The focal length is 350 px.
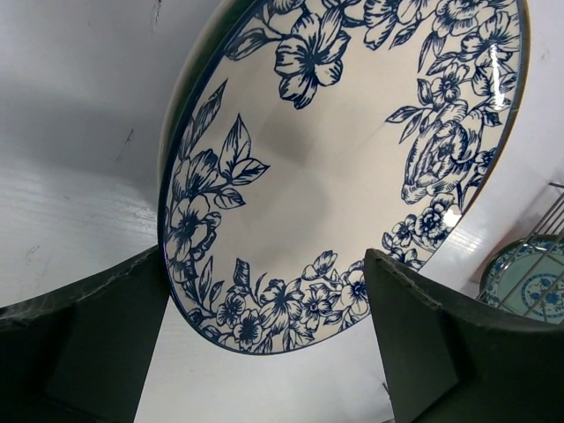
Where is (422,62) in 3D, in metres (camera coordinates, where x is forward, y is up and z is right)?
(0.170, 0.076, 0.070)

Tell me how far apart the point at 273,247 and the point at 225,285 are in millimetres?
34

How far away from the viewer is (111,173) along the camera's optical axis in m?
0.155

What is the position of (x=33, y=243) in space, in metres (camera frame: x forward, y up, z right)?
(0.154, -0.013, -0.112)

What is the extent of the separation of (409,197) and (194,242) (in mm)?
142

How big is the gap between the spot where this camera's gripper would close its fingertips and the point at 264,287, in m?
0.039

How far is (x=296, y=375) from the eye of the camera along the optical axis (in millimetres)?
360

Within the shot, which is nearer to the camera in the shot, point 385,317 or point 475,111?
point 385,317

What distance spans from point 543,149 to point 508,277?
0.550 ft

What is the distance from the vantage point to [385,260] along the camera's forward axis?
0.123 meters

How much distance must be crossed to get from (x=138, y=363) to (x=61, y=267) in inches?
3.26

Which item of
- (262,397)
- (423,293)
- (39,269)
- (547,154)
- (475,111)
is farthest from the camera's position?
(547,154)

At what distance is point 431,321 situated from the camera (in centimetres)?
8.2

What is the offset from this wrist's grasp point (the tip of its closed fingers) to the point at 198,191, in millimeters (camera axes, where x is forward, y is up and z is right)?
(-17, 25, -26)

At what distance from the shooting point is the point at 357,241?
0.700 feet

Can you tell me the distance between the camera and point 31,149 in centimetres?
13.4

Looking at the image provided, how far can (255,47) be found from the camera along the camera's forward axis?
0.124m

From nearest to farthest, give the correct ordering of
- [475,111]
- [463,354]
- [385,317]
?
1. [463,354]
2. [385,317]
3. [475,111]

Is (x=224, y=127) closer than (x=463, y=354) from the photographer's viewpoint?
No

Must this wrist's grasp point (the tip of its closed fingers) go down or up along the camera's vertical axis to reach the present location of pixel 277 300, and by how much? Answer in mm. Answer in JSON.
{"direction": "down", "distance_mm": 30}

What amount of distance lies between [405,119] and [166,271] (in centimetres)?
14.6

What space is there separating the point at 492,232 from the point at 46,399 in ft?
1.503

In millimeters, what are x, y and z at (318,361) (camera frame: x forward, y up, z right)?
(366, -156, 39)

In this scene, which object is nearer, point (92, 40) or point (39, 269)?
point (92, 40)

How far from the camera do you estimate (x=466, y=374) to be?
66mm

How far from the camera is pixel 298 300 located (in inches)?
7.78

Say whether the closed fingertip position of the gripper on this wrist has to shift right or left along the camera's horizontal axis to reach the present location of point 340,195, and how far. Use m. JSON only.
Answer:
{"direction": "right", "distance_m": 0.039}
